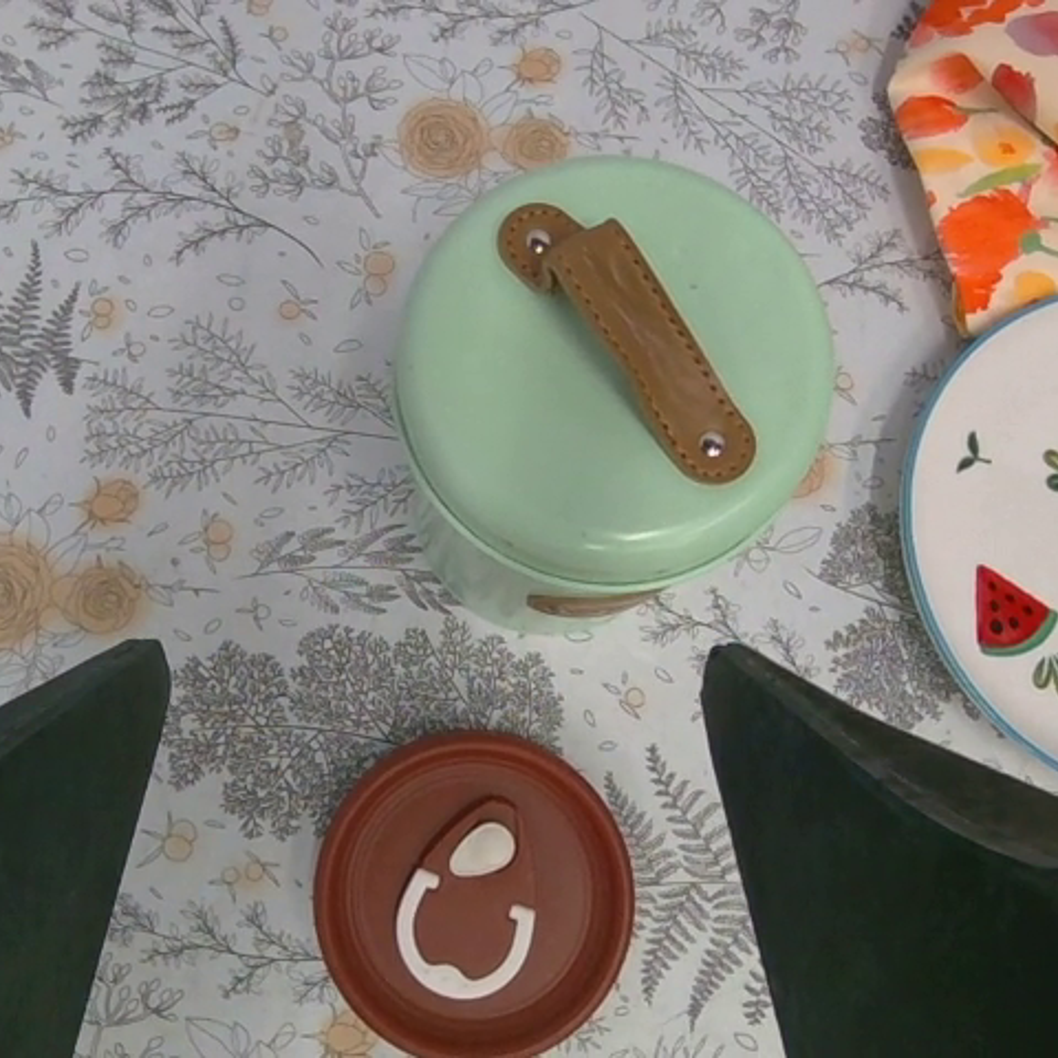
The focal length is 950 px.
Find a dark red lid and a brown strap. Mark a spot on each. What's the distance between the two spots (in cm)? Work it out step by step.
Dark red lid: pixel (474, 871), depth ≈ 33.1 cm
Brown strap: pixel (571, 258), depth ≈ 20.8 cm
Offset across the image ≈ 17.9 cm
Depth offset = 33.1 - 20.8 = 12.3 cm
Distance = √(offset across the image² + depth offset²) = √(17.9² + 12.3²) = 21.7 cm
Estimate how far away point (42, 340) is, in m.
0.390
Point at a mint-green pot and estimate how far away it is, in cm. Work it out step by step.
Pixel: (565, 519)
Edges: (577, 162), (652, 595)
Apparent size = √((652 - 577)² + (595 - 162)²) = 439 px
Physical size ≈ 10.7 cm
Distance from the camera = focal length × physical size / apparent size = 950 × 10.7 / 439 = 23.2 cm
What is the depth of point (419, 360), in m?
0.224
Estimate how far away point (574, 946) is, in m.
0.332
